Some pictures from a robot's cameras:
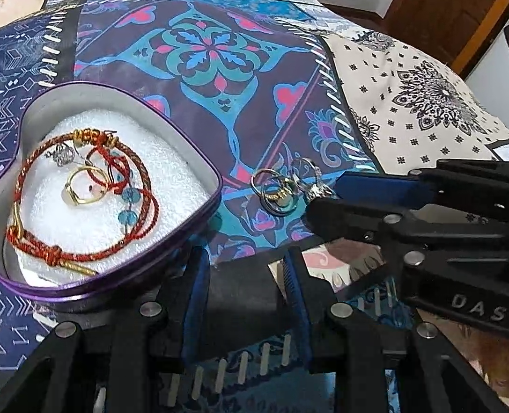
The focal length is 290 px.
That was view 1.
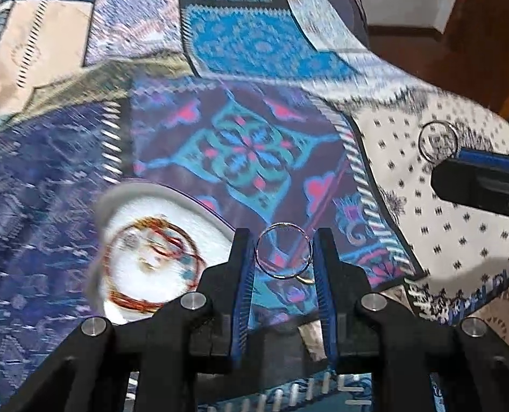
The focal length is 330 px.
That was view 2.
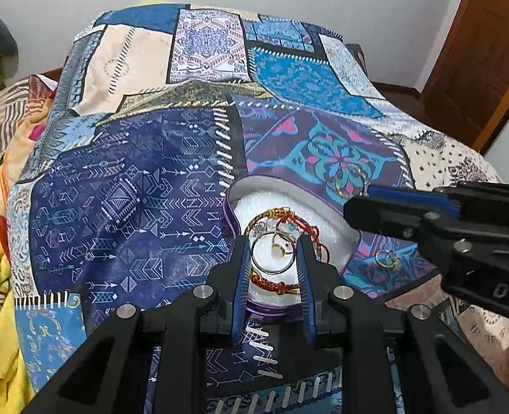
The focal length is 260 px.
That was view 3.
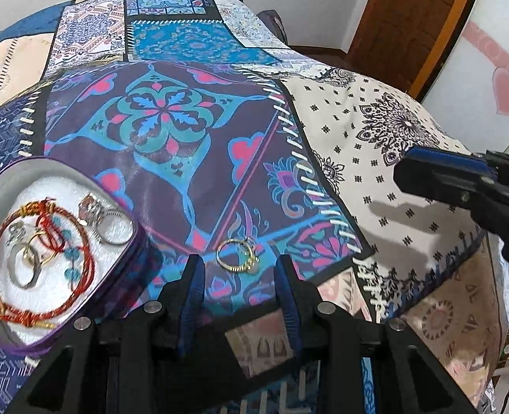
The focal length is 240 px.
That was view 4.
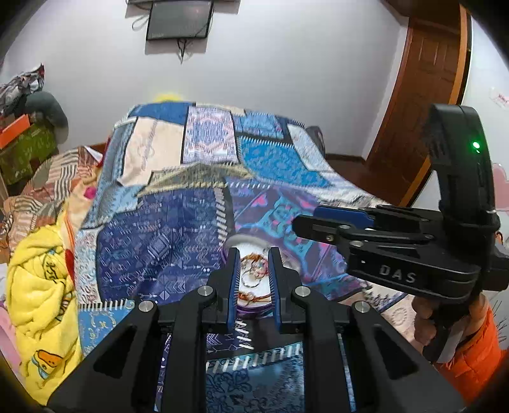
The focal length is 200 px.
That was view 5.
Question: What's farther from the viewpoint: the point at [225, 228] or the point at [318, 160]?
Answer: point at [318, 160]

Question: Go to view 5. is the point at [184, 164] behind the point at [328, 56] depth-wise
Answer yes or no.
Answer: no

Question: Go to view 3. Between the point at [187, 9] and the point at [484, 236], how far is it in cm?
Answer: 75.9

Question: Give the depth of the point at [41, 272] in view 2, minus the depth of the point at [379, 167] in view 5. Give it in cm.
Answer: -166.4

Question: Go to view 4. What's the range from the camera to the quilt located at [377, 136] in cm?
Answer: 19.5

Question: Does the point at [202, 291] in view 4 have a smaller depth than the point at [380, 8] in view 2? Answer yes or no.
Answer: yes

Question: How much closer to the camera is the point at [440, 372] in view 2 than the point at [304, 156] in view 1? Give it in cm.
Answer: 11.8

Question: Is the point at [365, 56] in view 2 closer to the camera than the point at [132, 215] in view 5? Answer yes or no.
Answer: no

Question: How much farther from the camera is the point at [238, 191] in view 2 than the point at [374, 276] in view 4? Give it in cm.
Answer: 10.5

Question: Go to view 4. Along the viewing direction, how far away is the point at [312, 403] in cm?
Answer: 8.5

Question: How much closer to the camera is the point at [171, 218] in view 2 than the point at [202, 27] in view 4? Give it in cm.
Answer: 20.6

